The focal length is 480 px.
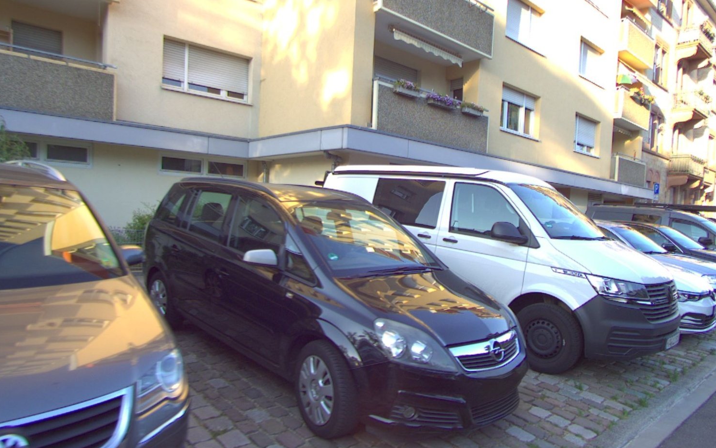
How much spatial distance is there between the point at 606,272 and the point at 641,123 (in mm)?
20928

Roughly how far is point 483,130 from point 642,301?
9.57 m

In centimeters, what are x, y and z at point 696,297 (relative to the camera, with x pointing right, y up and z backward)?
(433, -90, -622)

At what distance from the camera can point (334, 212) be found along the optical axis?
13.8ft

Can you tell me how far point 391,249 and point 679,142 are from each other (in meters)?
29.6

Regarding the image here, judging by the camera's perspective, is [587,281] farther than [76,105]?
No

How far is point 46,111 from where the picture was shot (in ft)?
31.8

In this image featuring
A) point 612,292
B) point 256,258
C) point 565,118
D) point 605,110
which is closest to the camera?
point 256,258

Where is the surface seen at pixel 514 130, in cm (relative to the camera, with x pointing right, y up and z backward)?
(489, 281, -1516)

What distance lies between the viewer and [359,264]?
360cm

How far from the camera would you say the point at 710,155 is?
2936cm

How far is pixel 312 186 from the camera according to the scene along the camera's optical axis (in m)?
5.18

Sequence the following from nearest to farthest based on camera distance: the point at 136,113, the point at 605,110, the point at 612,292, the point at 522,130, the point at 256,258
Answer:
the point at 256,258
the point at 612,292
the point at 136,113
the point at 522,130
the point at 605,110

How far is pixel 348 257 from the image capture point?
3.78 m

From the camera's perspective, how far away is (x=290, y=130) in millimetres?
12368

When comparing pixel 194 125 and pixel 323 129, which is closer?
pixel 323 129

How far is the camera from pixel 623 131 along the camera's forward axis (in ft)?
77.0

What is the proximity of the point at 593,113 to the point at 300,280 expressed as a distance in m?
18.9

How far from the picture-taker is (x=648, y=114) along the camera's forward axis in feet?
72.8

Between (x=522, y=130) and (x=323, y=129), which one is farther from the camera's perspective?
(x=522, y=130)

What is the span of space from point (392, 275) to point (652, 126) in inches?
939

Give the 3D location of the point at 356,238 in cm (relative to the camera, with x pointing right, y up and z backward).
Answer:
(-2, -15, -516)

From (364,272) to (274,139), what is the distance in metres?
8.76
